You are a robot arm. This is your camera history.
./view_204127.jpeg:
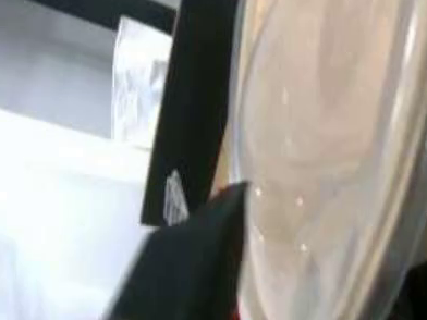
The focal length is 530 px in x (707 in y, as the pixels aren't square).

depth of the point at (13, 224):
82 centimeters.
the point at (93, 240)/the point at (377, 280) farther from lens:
The point at (93, 240).
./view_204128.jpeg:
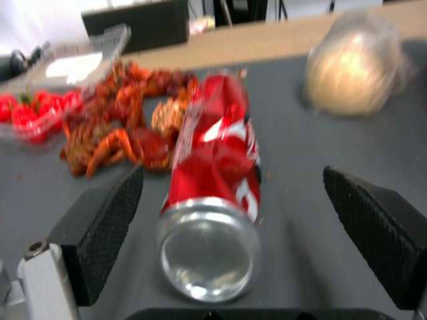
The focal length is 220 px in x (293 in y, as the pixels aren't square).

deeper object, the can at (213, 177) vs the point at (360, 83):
The point at (360, 83).
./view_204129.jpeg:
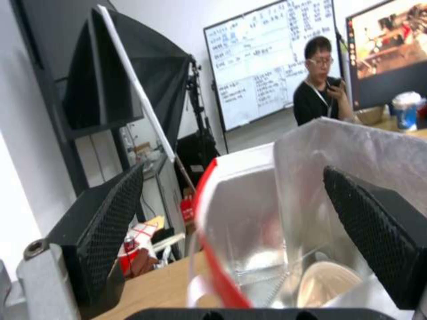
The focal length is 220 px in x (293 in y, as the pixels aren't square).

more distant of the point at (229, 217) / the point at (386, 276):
The point at (229, 217).
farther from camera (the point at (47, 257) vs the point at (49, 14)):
The point at (49, 14).
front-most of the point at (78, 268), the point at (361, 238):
The point at (78, 268).
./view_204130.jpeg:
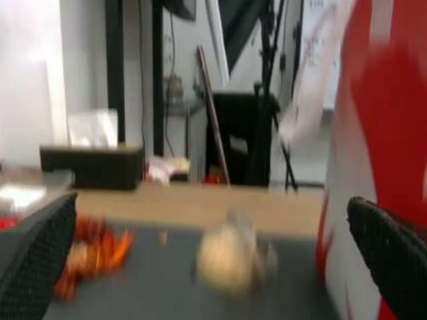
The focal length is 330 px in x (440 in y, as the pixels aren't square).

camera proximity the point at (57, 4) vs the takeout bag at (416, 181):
The takeout bag at (416, 181).
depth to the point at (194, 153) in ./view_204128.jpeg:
12 centimeters.
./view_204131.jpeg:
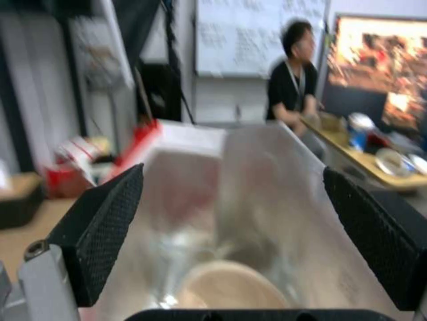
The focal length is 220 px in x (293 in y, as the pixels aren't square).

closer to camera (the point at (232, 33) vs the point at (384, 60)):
The point at (384, 60).
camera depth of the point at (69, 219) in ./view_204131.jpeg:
8 centimeters.
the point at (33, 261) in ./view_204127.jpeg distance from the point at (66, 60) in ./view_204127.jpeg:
23 centimeters.
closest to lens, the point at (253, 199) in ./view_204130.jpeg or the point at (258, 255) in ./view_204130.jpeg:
The point at (258, 255) in ./view_204130.jpeg.
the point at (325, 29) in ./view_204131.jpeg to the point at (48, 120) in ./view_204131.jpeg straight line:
273 centimeters.
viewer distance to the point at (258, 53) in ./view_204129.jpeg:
242 centimeters.
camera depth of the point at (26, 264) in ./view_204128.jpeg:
6 centimeters.
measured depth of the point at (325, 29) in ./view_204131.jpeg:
247 centimeters.
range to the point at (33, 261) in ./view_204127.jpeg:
85 centimeters.
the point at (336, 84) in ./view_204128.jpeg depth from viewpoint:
22 centimeters.
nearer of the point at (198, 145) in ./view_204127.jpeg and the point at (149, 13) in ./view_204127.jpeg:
The point at (198, 145) in ./view_204127.jpeg.
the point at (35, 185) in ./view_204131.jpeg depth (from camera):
62 centimeters.
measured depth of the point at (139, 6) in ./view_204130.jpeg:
121 centimeters.
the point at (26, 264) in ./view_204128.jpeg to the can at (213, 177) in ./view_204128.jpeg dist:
7 centimeters.
